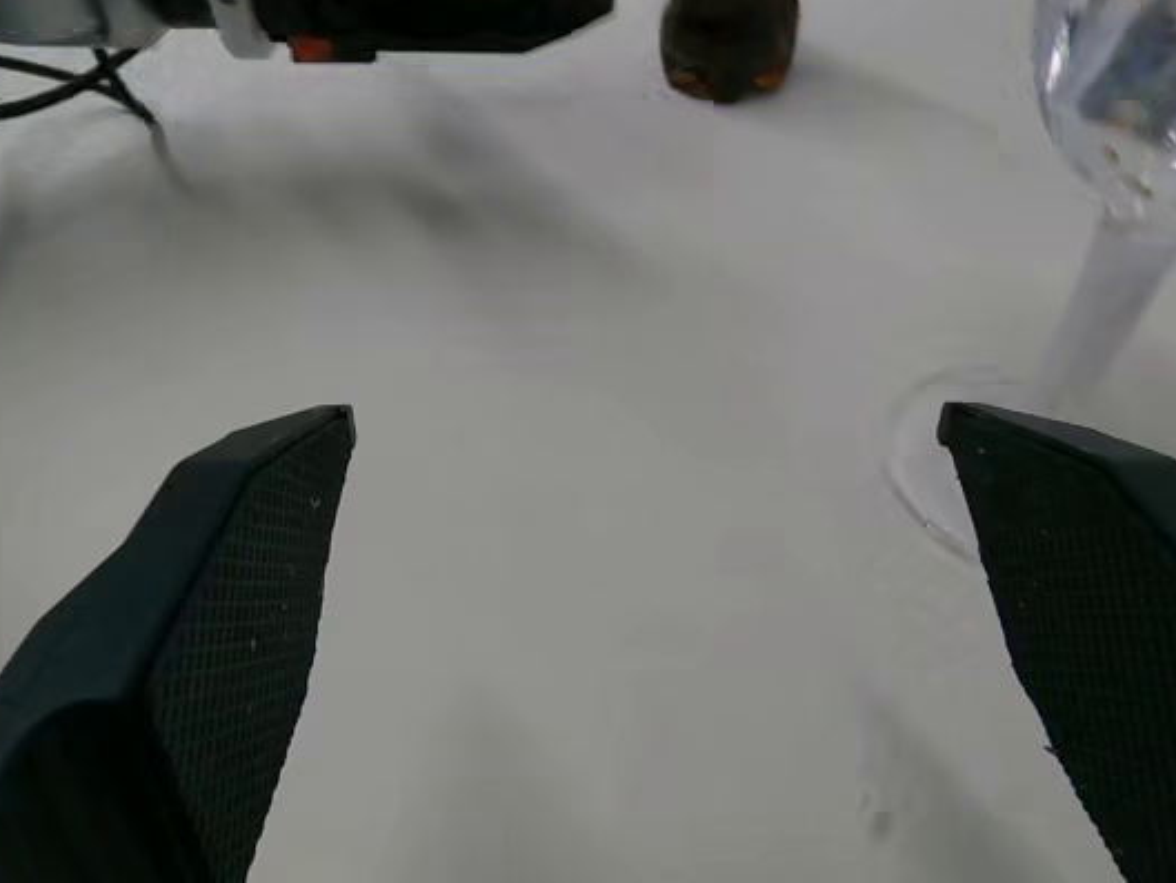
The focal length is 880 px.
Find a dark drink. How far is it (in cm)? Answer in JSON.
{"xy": [732, 16], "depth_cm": 36.5}
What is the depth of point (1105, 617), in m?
0.07
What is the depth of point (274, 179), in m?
0.36
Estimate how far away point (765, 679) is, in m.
0.20
